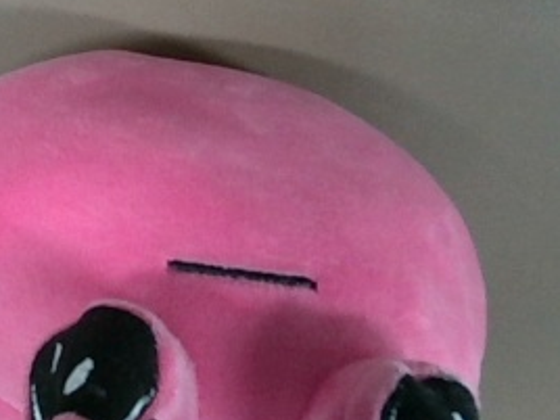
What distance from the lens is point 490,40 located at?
30.9 centimetres

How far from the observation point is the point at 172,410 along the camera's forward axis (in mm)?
156

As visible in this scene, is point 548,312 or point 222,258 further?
point 548,312

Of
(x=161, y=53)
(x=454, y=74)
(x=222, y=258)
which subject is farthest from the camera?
(x=454, y=74)

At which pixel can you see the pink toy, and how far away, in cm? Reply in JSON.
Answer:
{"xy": [189, 287], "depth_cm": 18.3}

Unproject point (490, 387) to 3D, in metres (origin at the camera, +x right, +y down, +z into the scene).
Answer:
(0.093, 0.080, 0.387)

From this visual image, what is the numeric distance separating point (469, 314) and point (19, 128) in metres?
0.123

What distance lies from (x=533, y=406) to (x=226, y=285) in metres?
0.256

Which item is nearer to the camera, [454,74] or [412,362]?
[412,362]

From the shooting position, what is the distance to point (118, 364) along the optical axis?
14.9cm

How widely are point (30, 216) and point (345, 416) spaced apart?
82 mm

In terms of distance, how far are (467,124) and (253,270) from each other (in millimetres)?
163

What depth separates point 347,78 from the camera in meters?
0.308

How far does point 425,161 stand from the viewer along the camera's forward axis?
0.329 metres

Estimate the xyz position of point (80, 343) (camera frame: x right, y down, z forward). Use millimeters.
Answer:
(-38, 26, 152)

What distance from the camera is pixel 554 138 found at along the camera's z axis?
0.332m

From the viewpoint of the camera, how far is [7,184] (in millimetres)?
184

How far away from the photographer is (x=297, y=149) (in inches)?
8.23
